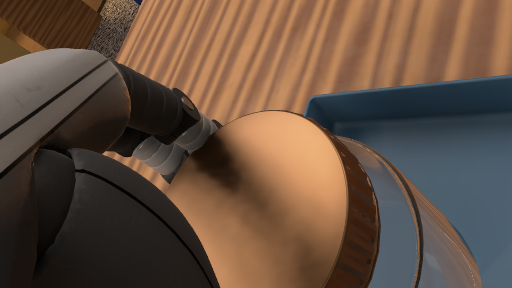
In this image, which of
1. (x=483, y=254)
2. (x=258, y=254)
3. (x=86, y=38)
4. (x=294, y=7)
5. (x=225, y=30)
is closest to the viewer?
(x=258, y=254)

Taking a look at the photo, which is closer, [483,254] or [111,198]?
[111,198]

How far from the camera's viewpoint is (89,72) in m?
0.113

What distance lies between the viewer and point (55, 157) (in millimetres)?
84

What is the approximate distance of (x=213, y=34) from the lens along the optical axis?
26.62 inches

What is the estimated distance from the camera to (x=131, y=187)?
0.087 m

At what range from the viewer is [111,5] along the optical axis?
131.36 inches

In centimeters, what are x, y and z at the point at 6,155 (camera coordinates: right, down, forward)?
(-3.9, 0.2, 7.2)

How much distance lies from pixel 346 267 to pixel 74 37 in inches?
132.51

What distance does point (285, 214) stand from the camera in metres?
0.145

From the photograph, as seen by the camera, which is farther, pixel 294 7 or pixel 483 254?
pixel 294 7

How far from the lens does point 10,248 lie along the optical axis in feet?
0.219

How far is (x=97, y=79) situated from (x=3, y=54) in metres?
3.144

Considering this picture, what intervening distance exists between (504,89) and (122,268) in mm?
327

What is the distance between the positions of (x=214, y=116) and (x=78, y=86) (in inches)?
18.88

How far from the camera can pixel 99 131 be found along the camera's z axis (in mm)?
107

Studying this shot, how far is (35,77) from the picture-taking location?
0.095 metres

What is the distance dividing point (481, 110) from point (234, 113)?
0.931 ft

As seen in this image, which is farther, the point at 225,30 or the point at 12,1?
the point at 12,1

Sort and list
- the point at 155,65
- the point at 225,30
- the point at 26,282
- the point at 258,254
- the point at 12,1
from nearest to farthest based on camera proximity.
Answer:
the point at 26,282
the point at 258,254
the point at 225,30
the point at 155,65
the point at 12,1

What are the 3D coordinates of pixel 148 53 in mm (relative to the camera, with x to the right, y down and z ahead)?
(-178, -150, 771)

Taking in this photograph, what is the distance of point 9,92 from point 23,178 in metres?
0.022

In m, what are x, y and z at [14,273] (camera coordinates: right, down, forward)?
(-0.035, 0.019, 0.068)
